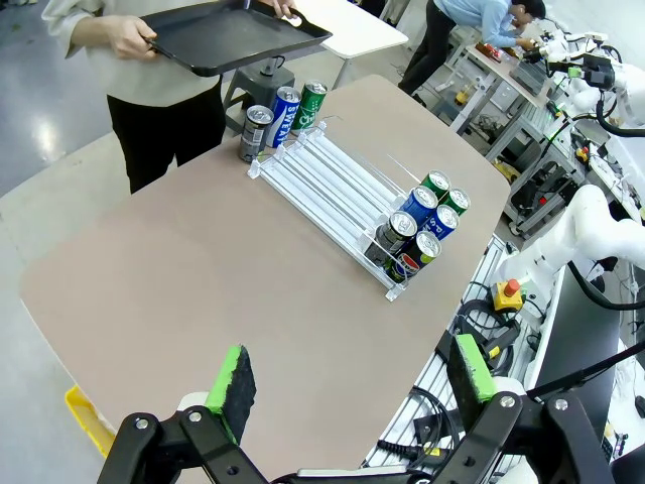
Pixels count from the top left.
Which is further into the scene, pixel (604, 245) or pixel (623, 328)?
=> pixel (623, 328)
For the log: distance between pixel (604, 245) and pixel (343, 266)?
=> about 66.7 cm
dist pixel (360, 18) to pixel (486, 183)?
=> about 99.8 cm
Please compute the straight-line distance between pixel (623, 328) and pixel (427, 340).
=> about 320.8 cm
Quick one: depth of pixel (427, 340)?
=> about 65.9 cm
